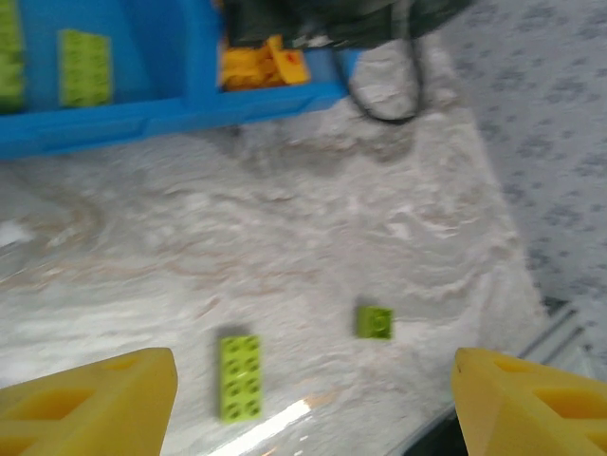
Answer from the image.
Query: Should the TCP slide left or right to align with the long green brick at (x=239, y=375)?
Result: left
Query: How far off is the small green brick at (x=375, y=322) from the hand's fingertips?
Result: 0.288 metres
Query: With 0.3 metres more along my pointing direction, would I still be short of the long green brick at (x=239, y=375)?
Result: nope
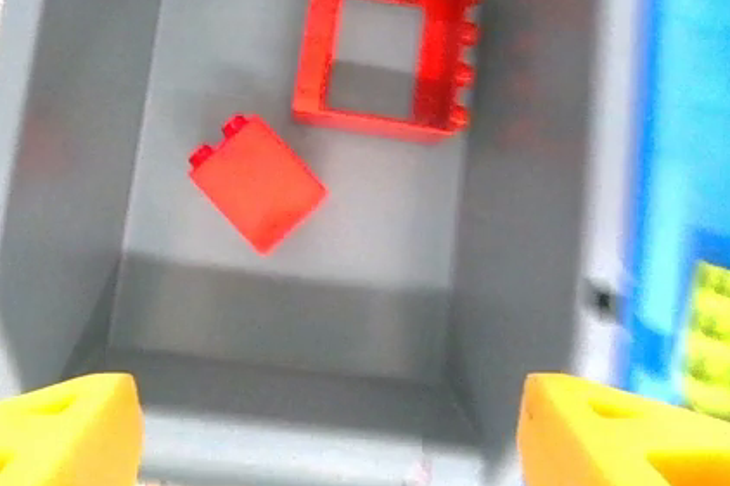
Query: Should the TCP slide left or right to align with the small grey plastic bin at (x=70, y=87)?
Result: left
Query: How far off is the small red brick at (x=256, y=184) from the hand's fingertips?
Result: 0.146 metres
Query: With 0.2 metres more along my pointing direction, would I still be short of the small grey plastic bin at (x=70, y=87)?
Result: nope
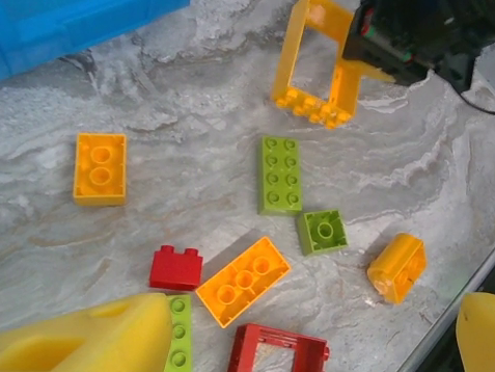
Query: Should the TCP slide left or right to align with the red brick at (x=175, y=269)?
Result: left
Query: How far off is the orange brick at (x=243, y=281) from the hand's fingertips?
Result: 0.207 metres
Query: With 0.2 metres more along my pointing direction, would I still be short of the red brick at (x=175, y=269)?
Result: nope
